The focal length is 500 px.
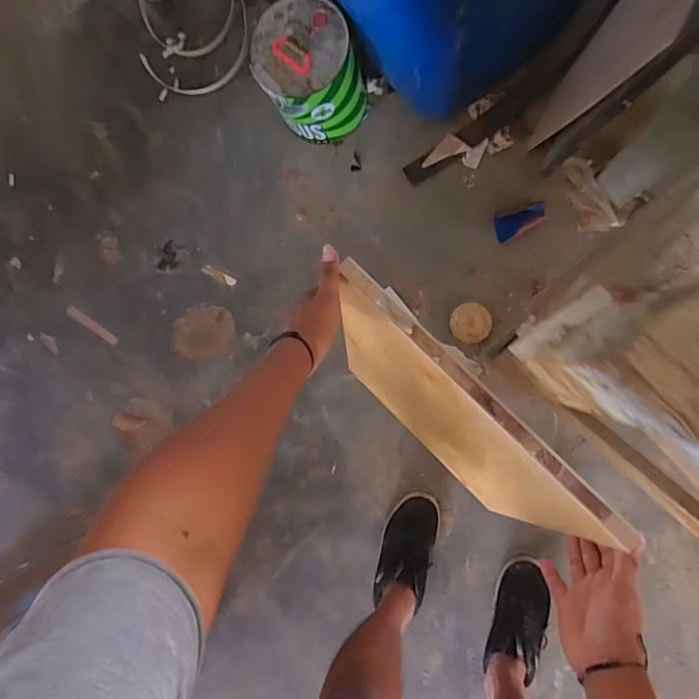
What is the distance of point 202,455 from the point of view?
0.32 metres

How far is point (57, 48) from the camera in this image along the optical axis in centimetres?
128.7

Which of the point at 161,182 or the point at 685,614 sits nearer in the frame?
the point at 685,614

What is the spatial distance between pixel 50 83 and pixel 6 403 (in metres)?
0.81

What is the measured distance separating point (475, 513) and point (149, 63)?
1277mm

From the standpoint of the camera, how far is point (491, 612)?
3.274 feet

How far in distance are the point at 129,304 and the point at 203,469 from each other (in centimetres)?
100.8

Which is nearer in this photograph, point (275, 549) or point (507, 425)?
point (507, 425)

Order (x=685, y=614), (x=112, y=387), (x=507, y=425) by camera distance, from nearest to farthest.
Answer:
(x=507, y=425) → (x=685, y=614) → (x=112, y=387)

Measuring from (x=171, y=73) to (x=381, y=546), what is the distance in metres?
1.20

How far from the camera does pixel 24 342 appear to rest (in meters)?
1.27

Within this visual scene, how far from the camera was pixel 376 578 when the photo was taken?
101.9cm

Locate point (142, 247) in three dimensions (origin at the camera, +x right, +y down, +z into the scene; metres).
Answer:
(-0.492, -0.242, 1.197)

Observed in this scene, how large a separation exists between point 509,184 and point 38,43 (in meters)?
1.23

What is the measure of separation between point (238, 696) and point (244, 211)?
109.8 cm

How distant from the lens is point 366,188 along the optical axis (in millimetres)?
1093

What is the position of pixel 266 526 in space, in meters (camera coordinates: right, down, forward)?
(-0.189, 0.404, 1.134)

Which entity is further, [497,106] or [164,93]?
[164,93]

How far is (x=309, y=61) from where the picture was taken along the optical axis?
0.94 meters

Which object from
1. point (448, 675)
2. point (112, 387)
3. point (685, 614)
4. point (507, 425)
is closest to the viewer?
point (507, 425)

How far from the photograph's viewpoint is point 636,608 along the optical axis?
0.43 metres

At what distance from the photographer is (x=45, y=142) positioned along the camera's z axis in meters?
1.28

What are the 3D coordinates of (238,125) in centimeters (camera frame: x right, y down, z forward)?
(-25.4, -51.5, 116.3)
